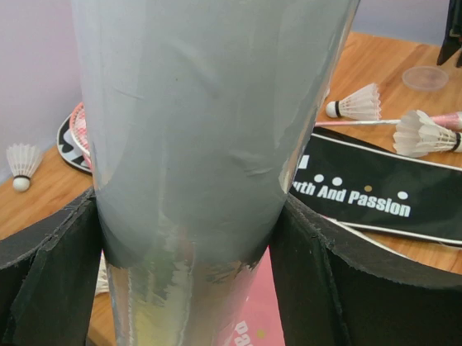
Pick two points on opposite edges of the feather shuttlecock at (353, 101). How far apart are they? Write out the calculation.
Real span ≈ 7.1 cm
Edges: (331, 101), (379, 101)
Span in pixels = 379 − 331 = 48 px
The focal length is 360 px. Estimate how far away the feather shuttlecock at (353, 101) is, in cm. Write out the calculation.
Depth = focal length × real span / span in pixels = 360 × 7.1 / 48 = 53.2 cm
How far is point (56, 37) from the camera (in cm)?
65.9
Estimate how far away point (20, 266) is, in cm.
7.0
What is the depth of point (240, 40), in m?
0.064
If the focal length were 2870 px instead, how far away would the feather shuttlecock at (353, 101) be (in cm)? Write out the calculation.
Depth = focal length × real span / span in pixels = 2870 × 7.1 / 48 = 424.5 cm
